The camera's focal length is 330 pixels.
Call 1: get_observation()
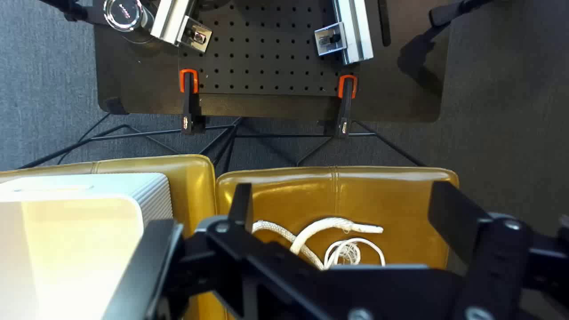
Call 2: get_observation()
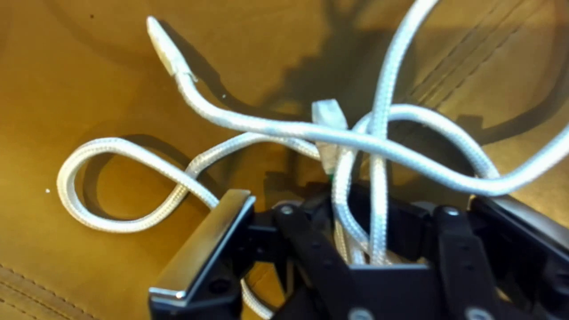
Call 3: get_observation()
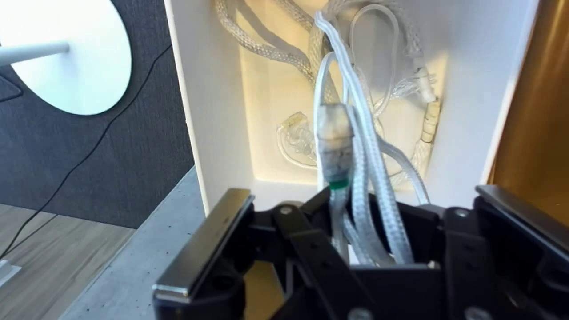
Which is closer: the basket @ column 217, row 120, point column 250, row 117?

The basket @ column 217, row 120

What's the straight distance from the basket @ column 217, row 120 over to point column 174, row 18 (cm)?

13.4 cm

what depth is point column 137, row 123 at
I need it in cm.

144.5 cm

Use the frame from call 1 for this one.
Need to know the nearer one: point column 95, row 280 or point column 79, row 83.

Point column 95, row 280

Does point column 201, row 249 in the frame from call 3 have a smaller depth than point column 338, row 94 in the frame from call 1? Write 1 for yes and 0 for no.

1

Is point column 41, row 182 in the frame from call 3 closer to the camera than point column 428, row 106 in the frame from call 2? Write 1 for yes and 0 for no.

0

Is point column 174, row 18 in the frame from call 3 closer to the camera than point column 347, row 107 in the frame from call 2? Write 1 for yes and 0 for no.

0

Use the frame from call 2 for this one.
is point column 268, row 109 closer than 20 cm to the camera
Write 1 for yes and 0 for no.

1

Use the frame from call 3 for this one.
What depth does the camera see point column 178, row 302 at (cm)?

8.1 cm

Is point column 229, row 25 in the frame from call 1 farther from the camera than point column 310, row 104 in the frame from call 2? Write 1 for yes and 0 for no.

1

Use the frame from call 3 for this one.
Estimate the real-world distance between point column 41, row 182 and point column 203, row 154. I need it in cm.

179.2 cm

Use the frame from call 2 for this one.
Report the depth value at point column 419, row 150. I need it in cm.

16.1 cm

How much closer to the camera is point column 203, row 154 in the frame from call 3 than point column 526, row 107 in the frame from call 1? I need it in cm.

102.3 cm

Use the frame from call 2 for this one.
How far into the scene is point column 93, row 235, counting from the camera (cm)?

17.6 cm

